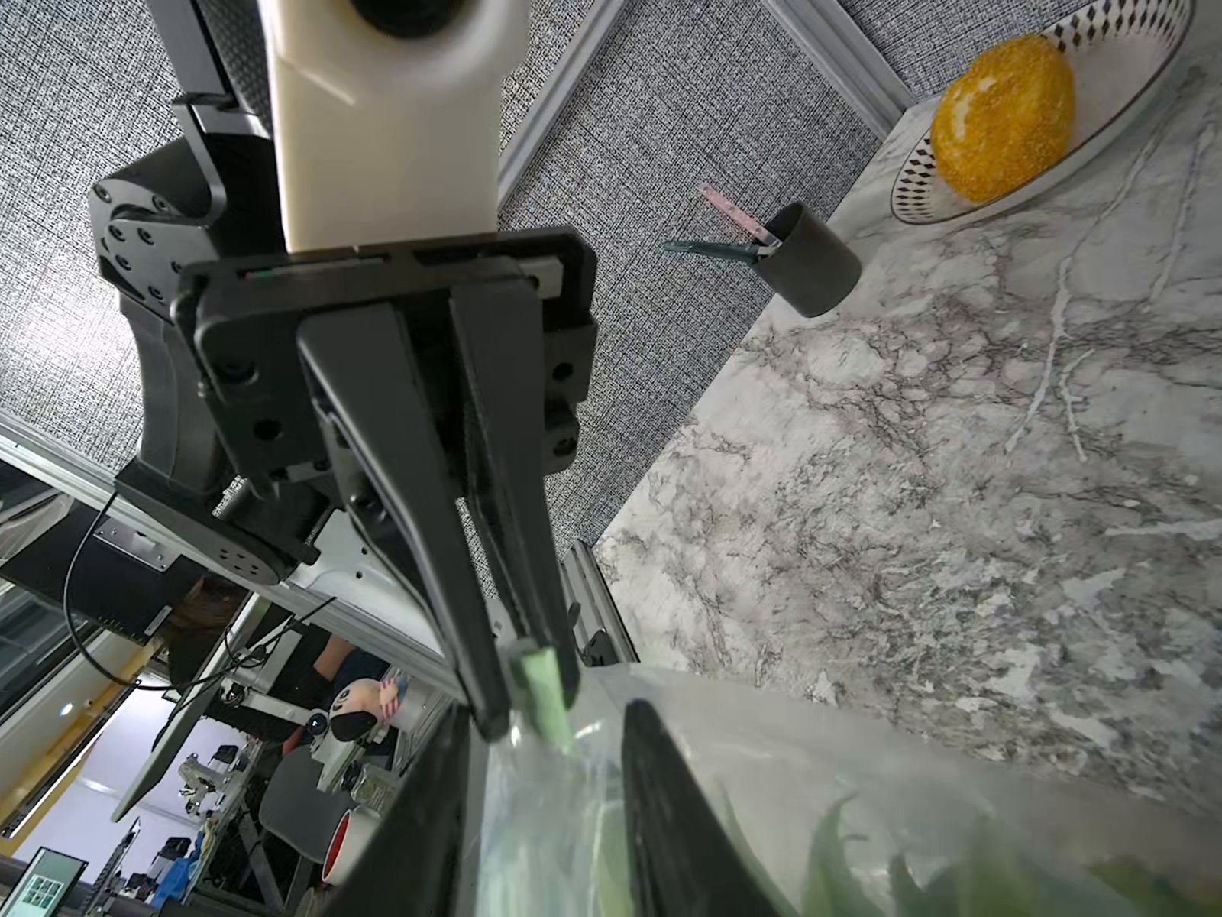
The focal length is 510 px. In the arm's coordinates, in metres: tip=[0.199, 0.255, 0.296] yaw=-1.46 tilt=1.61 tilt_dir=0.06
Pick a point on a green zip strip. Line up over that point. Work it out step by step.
Green zip strip: pixel (541, 683)
Spot straight below the gripper: (552, 737)
Error right in the image ≈ 0.008 m (as if seen from straight overhead; perspective puts the point's pixel left of the landing spot)
Error up in the image ≈ 0.000 m
Image right, in the arm's axes = (cos(yaw), sin(yaw)) = (cos(-1.46), sin(-1.46)) = (0.111, -0.994)
Image up, in the arm's axes = (-sin(yaw), cos(yaw)) = (0.994, 0.111)
Move = error right × image right + error up × image up = 0.008 × (0.111, -0.994) + 0.000 × (0.994, 0.111) = (0.001, -0.008) m
Target = tip + move = (0.199, 0.255) + (0.001, -0.008) = (0.200, 0.247) m
Length of the move = √(0.001² + (-0.008)²) = 0.008 m
Lined up to begin with (within 0.02 m)? 0.008 < 0.02, so yes
